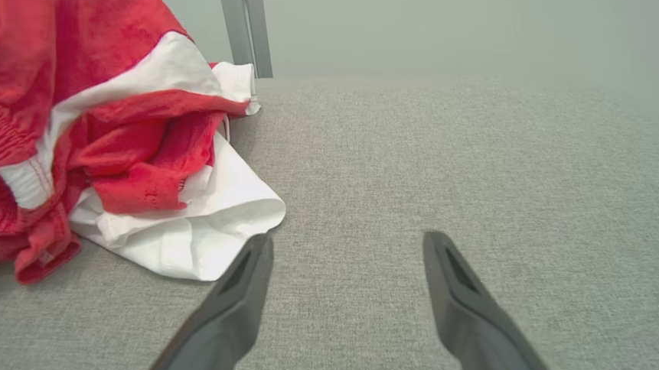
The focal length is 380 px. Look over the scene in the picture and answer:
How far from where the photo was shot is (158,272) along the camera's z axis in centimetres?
19.6

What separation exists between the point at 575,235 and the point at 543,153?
0.091m

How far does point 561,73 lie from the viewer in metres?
0.744

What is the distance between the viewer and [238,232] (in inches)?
8.50

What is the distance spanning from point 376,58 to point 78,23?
609mm

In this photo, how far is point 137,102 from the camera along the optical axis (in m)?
0.207

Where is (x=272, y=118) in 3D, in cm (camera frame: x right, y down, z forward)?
(-5.0, -5.8, 33.7)

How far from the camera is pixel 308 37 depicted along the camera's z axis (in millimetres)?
736

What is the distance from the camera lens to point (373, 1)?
0.693m

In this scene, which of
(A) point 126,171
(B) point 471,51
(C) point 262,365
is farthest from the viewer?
(B) point 471,51

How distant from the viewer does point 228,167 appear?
22.7cm

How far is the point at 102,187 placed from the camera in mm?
199

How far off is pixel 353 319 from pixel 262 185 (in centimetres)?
9.4

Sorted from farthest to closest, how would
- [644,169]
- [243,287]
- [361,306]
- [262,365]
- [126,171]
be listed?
1. [644,169]
2. [126,171]
3. [361,306]
4. [262,365]
5. [243,287]

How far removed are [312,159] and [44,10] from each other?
0.563 feet

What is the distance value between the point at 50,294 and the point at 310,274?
0.447 ft

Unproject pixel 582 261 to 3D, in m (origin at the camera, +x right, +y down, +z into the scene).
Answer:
(0.139, 0.042, 0.202)

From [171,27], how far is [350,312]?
19.5 cm

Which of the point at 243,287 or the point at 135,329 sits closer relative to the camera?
the point at 243,287

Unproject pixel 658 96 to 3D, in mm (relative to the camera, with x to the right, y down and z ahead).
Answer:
(665, -180, 754)

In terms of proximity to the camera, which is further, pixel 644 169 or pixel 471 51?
pixel 471 51

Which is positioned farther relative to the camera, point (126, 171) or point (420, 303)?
point (126, 171)

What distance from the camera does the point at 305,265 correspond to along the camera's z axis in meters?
0.203
